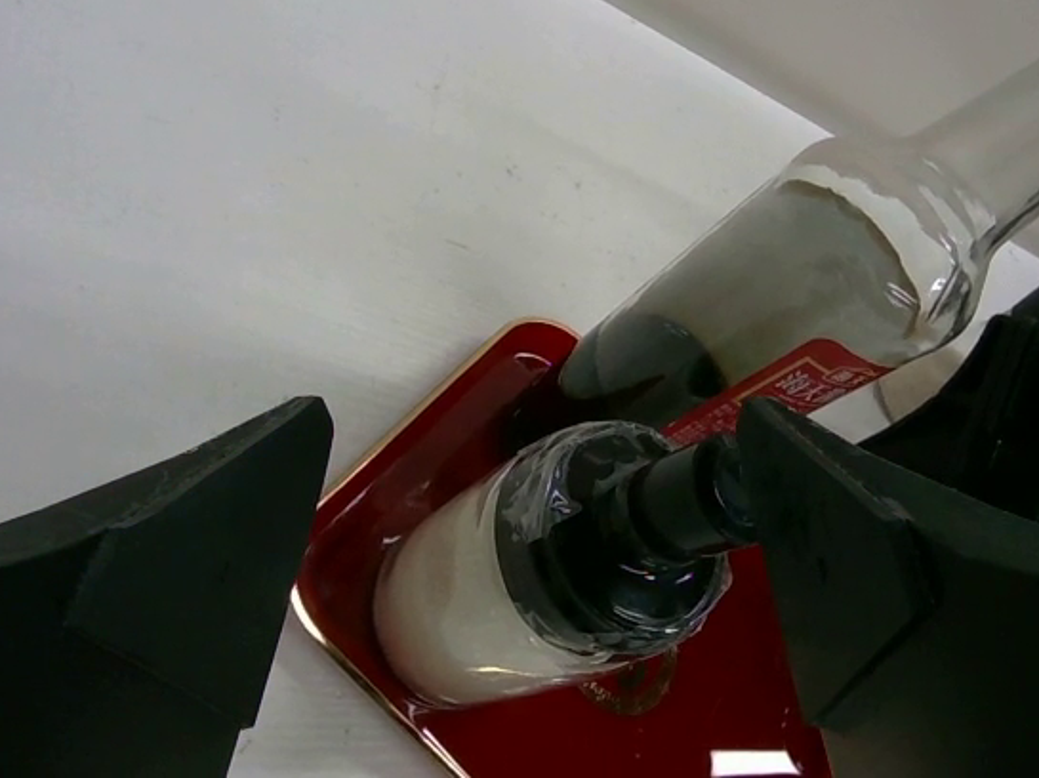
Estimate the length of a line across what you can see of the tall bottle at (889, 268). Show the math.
Real size ≈ 6.3 cm
Opposite edges: (821, 141), (932, 347)
Apparent size = √((932 - 821)² + (347 - 141)²) = 234 px
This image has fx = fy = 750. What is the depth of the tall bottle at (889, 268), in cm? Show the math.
Distance = focal length × real size / apparent size = 750 × 6.3 / 234 = 20.2 cm
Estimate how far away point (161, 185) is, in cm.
28.6
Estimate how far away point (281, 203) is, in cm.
31.0
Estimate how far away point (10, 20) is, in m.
0.285
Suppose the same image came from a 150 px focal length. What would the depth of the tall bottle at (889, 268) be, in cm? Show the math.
Distance = focal length × real size / apparent size = 150 × 6.3 / 234 = 4.0 cm
